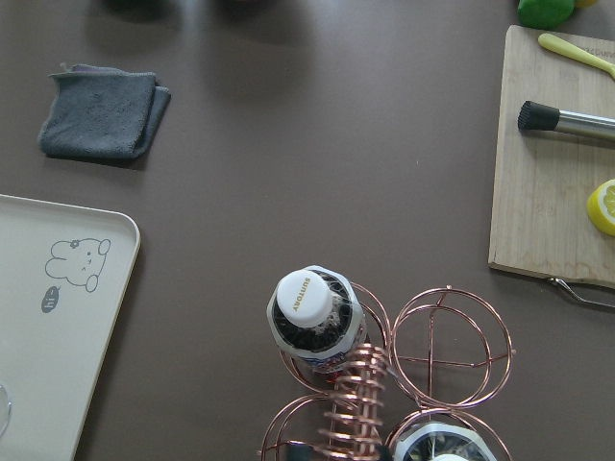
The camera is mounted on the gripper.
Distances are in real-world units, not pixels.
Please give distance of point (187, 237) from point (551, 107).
42.9 centimetres
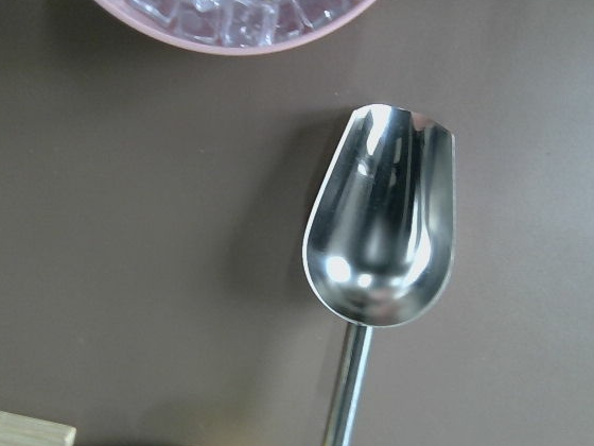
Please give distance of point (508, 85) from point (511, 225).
9.8 centimetres
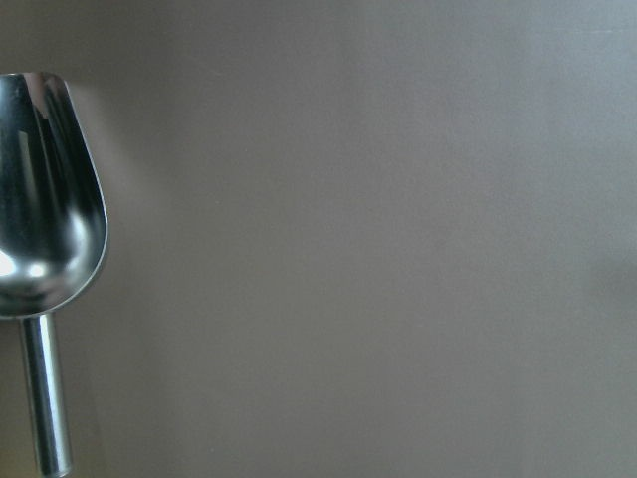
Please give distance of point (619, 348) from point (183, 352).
33.3 centimetres
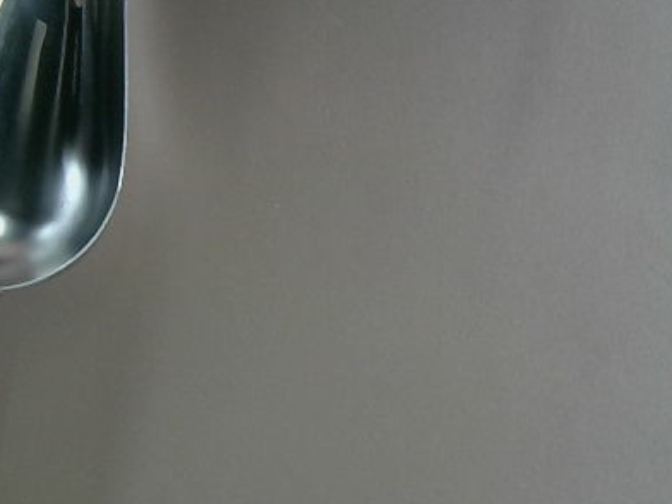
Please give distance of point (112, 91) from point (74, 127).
2.1 centimetres
